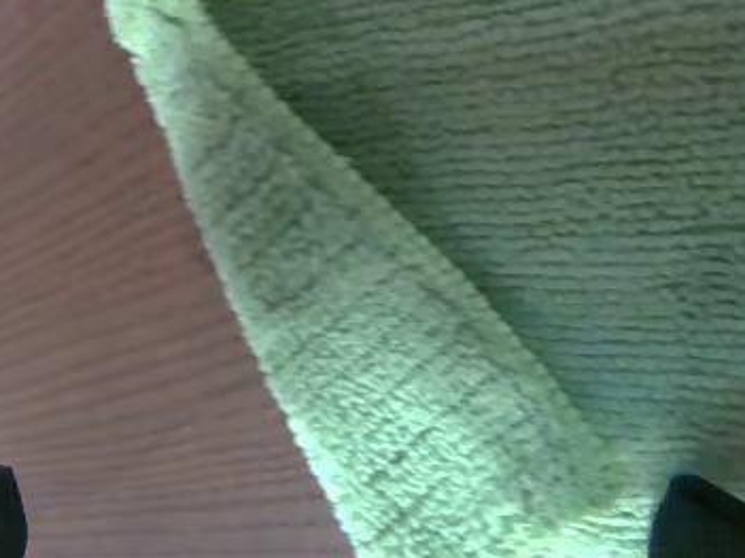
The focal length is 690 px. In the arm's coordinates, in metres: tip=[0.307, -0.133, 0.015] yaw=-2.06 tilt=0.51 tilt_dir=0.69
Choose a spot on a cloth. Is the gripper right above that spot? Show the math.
Cloth: pixel (584, 117)
Where the gripper would land: (371, 457)
Gap right in the picture: about 0.025 m
Gap up in the picture: about 0.053 m
Picture right, in the arm's axes = (cos(yaw), sin(yaw)) = (cos(-2.06), sin(-2.06)) = (-0.470, -0.883)
Picture up, in the arm's axes = (-sin(yaw), cos(yaw)) = (0.883, -0.470)
Move = gap right * picture right + gap up * picture up = 0.025 * (-0.470, -0.883) + 0.053 * (0.883, -0.470) = (0.035, -0.047) m
Goal = tip + move = (0.307, -0.133) + (0.035, -0.047) = (0.342, -0.180) m
Distance to move = sqrt(0.035^2 + (-0.047)^2) = 0.059 m
Lined up (within 0.02 m)? 0.059 >= 0.02, so no
